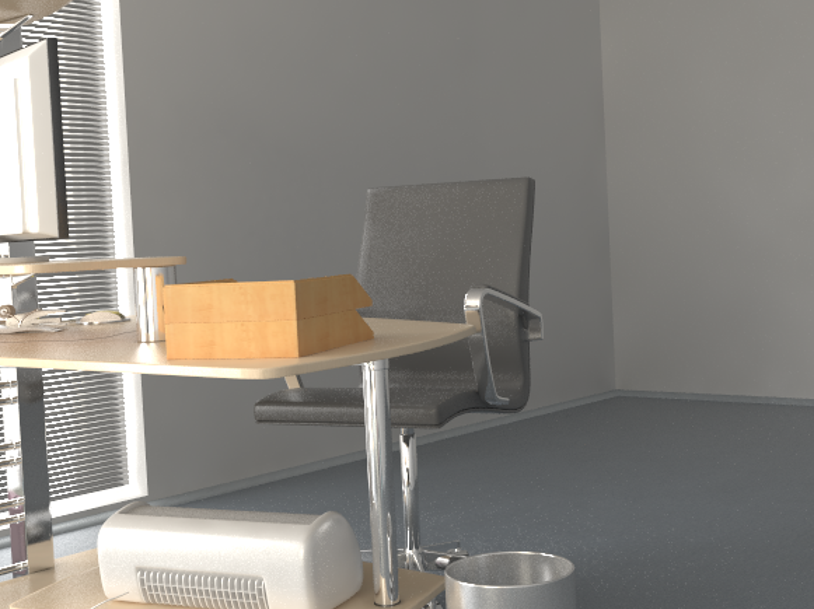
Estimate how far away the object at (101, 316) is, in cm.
305.6
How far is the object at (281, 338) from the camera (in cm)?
204.3
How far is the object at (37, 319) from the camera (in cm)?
289.4
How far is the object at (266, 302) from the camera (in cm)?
204.1
